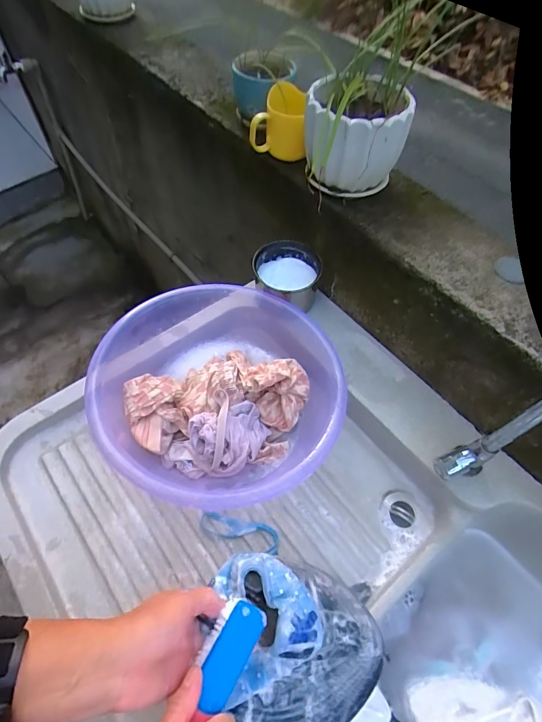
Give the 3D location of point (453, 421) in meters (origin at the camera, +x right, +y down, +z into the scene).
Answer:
(0.255, 0.084, 0.546)

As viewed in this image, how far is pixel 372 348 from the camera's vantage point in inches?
24.18

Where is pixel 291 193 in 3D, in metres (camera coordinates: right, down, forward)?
(0.032, -0.267, 0.623)

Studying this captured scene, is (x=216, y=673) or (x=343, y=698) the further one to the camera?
(x=343, y=698)

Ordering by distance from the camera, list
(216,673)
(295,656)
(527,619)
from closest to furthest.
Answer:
(216,673) < (295,656) < (527,619)

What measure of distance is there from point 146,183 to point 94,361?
735mm

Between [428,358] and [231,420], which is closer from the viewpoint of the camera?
[231,420]

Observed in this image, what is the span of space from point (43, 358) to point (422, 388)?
1.414 metres

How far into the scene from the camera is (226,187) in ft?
2.515

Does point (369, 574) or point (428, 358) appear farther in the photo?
point (428, 358)

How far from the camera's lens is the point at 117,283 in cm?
161.8

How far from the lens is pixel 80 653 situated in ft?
0.911

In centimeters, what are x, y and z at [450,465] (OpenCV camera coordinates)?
(21.6, 12.6, 47.2)

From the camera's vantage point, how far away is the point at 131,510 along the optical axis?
1.638ft

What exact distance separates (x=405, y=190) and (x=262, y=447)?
42.2 centimetres

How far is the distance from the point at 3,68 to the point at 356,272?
1.197m

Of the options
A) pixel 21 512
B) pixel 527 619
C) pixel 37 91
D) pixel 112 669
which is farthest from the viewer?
pixel 37 91

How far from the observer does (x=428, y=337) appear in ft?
1.748

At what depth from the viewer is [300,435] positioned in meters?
0.575

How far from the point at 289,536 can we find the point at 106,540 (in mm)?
228

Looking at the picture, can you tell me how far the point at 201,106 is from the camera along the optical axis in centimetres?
68.3

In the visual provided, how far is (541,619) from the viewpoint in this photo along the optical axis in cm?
54.2

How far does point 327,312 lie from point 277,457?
25.2 centimetres
